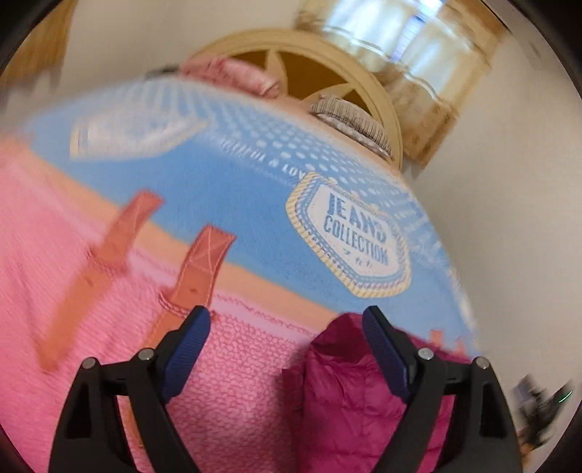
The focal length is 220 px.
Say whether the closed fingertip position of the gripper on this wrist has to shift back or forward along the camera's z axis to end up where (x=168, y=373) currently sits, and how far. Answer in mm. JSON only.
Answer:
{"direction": "back", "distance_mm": 69}

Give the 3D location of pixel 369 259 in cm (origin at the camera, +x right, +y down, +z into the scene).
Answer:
(16.1, 2.5, 38.6)

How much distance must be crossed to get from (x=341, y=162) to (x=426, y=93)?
1232 mm

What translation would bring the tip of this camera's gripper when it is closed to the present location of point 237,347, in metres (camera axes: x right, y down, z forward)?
(-0.043, 0.060, 0.055)

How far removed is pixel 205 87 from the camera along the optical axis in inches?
28.76

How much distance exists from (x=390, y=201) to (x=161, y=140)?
2.244 ft

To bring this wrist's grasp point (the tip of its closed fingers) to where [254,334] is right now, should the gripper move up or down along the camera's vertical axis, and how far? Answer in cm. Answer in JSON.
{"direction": "down", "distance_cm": 5.3}

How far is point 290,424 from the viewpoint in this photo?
0.152 m

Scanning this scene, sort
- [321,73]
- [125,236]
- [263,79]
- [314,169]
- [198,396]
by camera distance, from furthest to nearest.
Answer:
[321,73] → [263,79] → [314,169] → [125,236] → [198,396]

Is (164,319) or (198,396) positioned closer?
(198,396)

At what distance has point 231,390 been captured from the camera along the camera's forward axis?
6.12 inches

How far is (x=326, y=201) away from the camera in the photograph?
0.447 metres

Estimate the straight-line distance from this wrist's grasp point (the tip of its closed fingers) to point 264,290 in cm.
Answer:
11.5

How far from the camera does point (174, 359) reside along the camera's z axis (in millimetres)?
67

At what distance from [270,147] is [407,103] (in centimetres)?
136.8

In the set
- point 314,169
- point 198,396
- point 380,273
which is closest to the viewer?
point 198,396

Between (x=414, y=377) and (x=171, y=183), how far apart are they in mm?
341

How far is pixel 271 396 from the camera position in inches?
6.52

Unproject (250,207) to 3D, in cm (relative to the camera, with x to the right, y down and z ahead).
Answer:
(-5.0, -5.9, 32.7)

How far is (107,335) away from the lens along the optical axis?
5.25 inches

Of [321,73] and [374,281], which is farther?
[321,73]

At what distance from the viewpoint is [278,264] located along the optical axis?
10.89 inches

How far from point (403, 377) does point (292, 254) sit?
0.800ft

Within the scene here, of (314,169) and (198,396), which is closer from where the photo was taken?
(198,396)

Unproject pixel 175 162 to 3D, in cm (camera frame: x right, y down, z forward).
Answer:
(-18.2, -14.1, 31.9)

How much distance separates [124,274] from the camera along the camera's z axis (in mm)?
176

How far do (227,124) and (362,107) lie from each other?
3.882 ft
